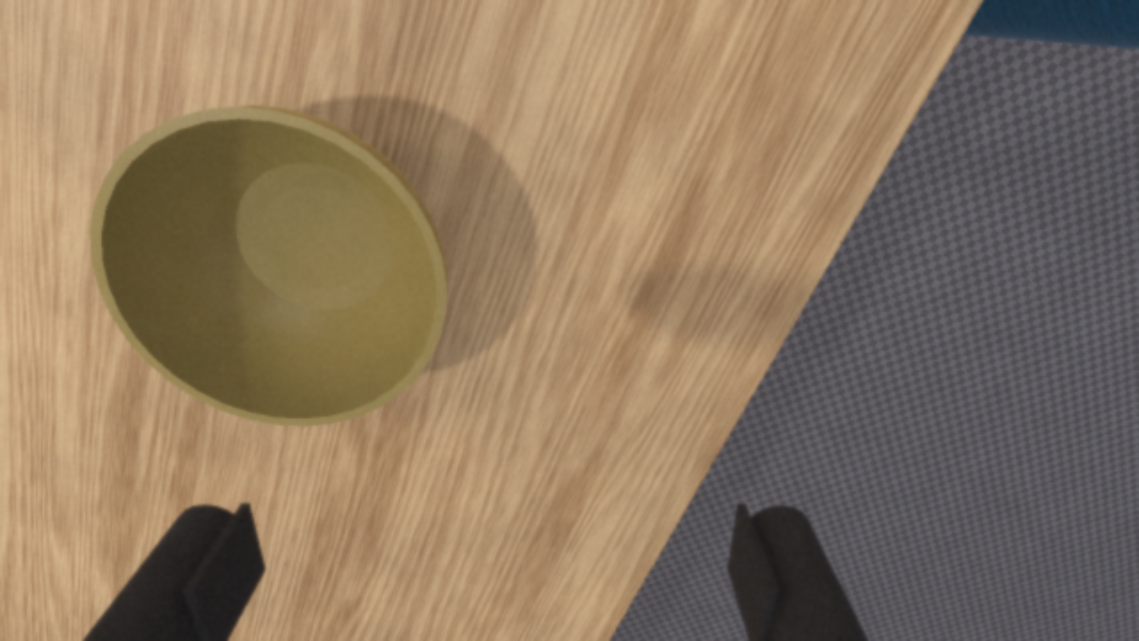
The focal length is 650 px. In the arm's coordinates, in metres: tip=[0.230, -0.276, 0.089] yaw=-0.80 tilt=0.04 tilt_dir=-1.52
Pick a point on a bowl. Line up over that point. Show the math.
Bowl: pixel (269, 264)
Going straight down, the gripper lands at: (519, 245)
Gap right in the image ≈ -0.088 m
Gap up in the image ≈ -0.006 m
Image right, in the arm's axes = (cos(yaw), sin(yaw)) = (cos(-0.80), sin(-0.80)) = (0.697, -0.717)
Image up, in the arm's axes = (-sin(yaw), cos(yaw)) = (0.717, 0.697)
Move = gap right × image right + gap up × image up = -0.088 × (0.697, -0.717) + (-0.006) × (0.717, 0.697) = (-0.066, 0.059) m
Target = tip + move = (0.230, -0.276) + (-0.066, 0.059) = (0.164, -0.217) m
Distance to move = √((-0.066)² + 0.059²) = 0.089 m
Lined up to begin with (within 0.02 m)? 0.089 ≥ 0.02, so no
